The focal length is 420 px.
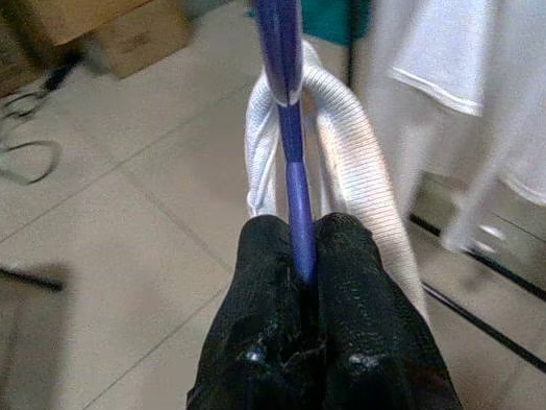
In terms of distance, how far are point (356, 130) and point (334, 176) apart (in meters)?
0.013

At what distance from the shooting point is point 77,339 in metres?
0.953

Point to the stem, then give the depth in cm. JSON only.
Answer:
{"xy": [299, 202], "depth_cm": 8.7}

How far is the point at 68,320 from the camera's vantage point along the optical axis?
0.986 meters

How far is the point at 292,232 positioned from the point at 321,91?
0.043m

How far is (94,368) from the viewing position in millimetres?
903

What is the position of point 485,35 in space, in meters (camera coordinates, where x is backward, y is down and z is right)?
(-0.430, -0.173, 0.217)

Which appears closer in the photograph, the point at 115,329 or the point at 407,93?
the point at 407,93

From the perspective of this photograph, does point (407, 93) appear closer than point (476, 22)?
No

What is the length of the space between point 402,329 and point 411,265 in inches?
2.10

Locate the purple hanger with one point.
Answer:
[280,51]

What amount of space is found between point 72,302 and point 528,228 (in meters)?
1.092

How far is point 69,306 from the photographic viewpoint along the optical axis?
100.9cm

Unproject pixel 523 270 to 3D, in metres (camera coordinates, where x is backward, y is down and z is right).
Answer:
(-0.916, 0.143, 0.546)

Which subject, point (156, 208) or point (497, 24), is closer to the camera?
point (497, 24)

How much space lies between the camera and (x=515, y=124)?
0.452 m

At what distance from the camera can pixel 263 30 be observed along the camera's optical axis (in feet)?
0.250

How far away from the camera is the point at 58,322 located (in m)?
0.987

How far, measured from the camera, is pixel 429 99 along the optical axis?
0.523 metres
